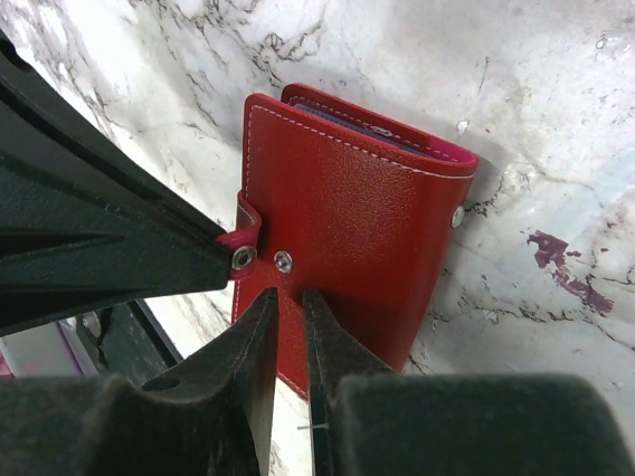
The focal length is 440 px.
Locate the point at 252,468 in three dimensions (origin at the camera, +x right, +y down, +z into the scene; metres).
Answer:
(-0.013, 0.046, 0.086)

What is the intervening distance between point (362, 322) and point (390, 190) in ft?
0.150

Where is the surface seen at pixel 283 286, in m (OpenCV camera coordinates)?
(-0.012, 0.017, 0.157)

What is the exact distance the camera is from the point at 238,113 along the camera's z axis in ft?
0.590

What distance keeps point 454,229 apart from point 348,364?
64 millimetres

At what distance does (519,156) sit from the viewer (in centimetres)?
11.2

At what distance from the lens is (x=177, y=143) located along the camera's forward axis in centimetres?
21.7

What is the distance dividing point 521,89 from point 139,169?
4.09 inches

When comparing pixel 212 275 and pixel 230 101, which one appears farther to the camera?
pixel 230 101

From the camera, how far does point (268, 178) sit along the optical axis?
5.70 inches

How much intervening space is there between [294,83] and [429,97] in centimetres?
5.3

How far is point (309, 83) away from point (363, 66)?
0.023 m

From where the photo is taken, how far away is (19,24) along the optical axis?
32.0cm

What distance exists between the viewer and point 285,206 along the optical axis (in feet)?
0.471

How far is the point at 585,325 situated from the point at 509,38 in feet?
0.244

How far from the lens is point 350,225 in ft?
0.424

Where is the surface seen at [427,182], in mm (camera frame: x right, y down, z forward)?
(28, -14, 111)

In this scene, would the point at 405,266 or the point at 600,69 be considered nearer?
the point at 600,69

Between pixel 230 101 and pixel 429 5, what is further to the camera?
pixel 230 101

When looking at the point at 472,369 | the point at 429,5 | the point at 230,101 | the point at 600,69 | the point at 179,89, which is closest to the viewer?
the point at 600,69

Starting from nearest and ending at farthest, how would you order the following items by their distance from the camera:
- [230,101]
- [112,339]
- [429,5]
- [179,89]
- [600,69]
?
[600,69], [429,5], [230,101], [179,89], [112,339]

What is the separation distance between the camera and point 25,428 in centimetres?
3.0

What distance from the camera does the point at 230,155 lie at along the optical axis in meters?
0.191
